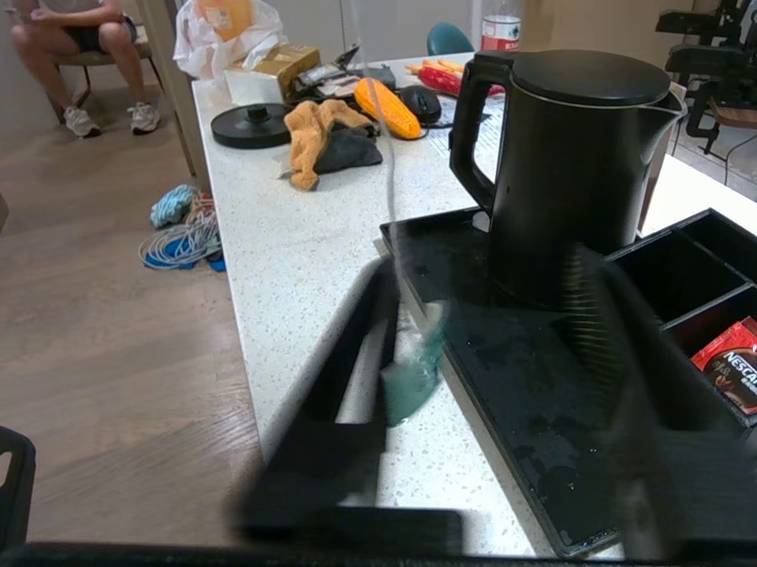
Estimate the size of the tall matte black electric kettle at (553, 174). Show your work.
True size ≈ 23.3 cm
Endpoints: (522, 299), (585, 50)
Size in the image = √((585 − 522)² + (299 − 50)²) = 257 px
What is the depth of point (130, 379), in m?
1.609
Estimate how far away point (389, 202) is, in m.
0.677
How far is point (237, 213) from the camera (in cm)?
66.6
